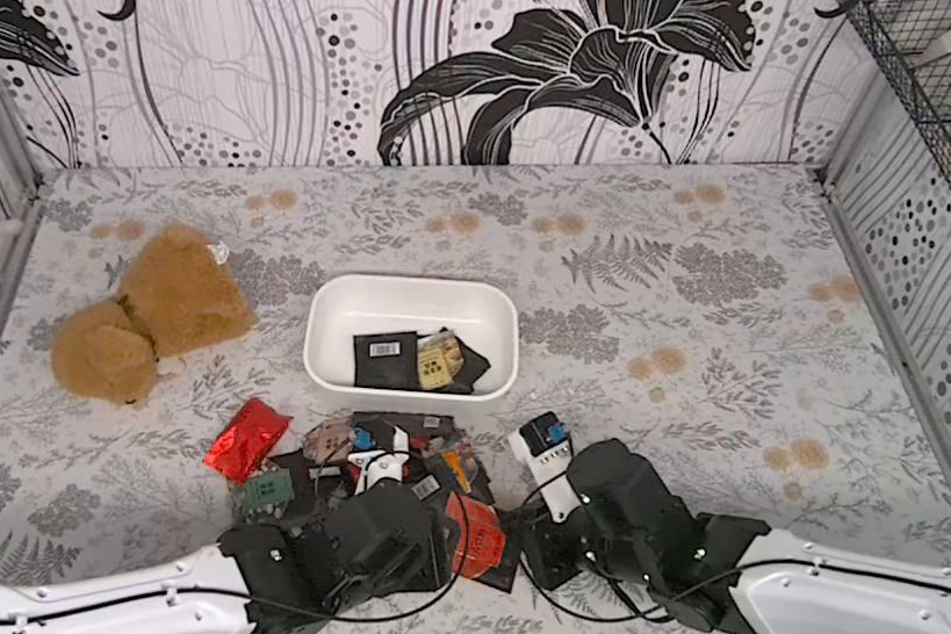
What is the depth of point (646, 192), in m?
1.218
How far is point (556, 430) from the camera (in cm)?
77.3
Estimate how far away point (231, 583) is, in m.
0.568
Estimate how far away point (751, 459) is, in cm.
95.4
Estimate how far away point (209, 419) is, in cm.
98.7
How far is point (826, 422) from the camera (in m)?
0.980
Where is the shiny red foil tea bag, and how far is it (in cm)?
(243, 445), 94.3 cm
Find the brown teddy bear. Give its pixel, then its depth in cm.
(181, 294), 97.1 cm
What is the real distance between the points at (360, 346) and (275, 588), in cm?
46.0
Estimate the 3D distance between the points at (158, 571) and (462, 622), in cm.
40.5
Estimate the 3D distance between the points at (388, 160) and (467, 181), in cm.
12.3
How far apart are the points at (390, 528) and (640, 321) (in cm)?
57.4
